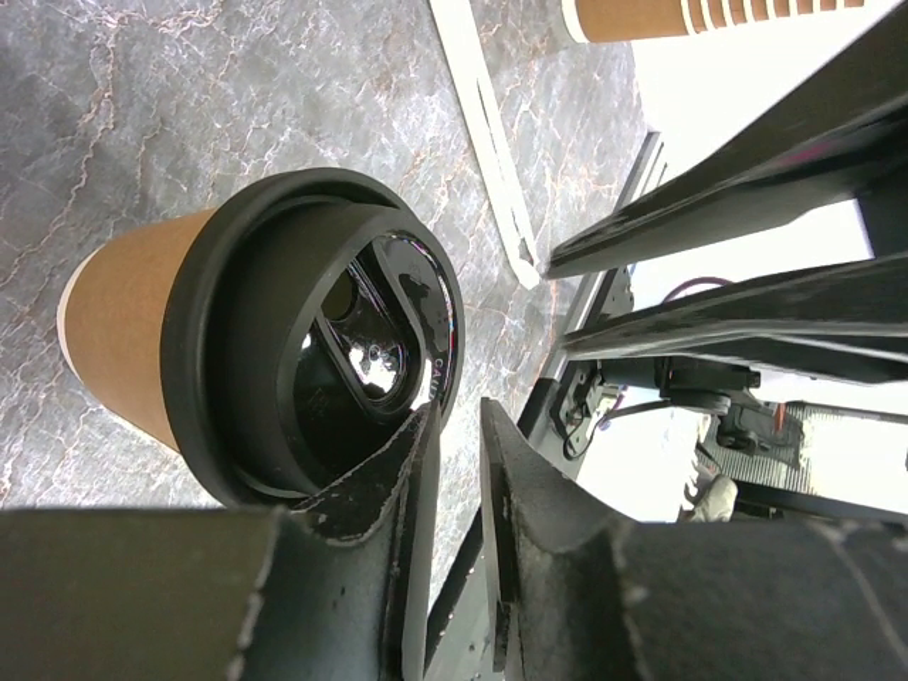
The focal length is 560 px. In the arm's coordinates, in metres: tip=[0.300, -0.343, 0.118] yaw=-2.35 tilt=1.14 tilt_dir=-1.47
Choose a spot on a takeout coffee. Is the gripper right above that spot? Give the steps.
Takeout coffee: pixel (121, 327)
Going straight down, the gripper lands at: (222, 374)
Error right in the picture ≈ -0.059 m
Error up in the picture ≈ 0.024 m
Picture right, in the arm's axes = (cos(yaw), sin(yaw)) = (cos(-2.35), sin(-2.35)) = (-0.703, -0.711)
Picture up, in the arm's axes = (-sin(yaw), cos(yaw)) = (0.711, -0.703)
Move = error right * picture right + error up * picture up = -0.059 * (-0.703, -0.711) + 0.024 * (0.711, -0.703) = (0.059, 0.025) m
New position = tip + move = (0.300, -0.343) + (0.059, 0.025) = (0.359, -0.318) m
Distance to move = sqrt(0.059^2 + 0.025^2) = 0.064 m
Lined up (within 0.02 m)? 0.064 >= 0.02, so no
